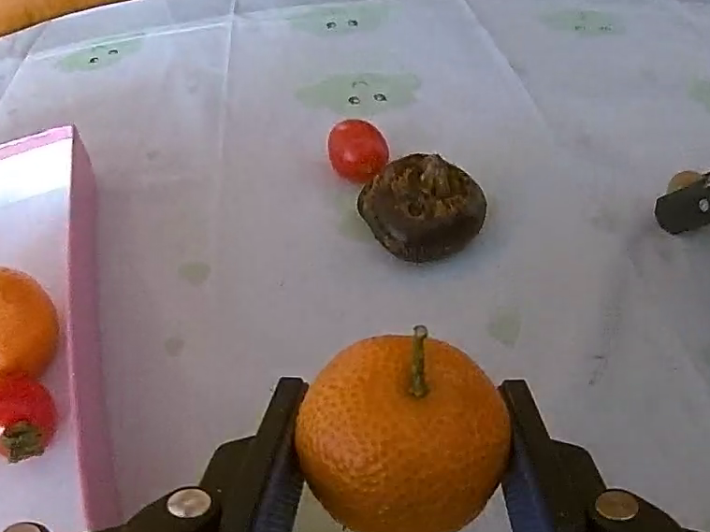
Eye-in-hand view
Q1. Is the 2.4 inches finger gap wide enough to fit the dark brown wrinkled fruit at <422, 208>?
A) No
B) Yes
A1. B) Yes

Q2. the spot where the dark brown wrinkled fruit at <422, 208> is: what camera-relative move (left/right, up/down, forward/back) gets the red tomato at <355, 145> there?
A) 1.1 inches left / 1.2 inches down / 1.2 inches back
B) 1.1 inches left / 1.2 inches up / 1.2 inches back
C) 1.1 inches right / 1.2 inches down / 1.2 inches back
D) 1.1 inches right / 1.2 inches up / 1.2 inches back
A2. C) 1.1 inches right / 1.2 inches down / 1.2 inches back

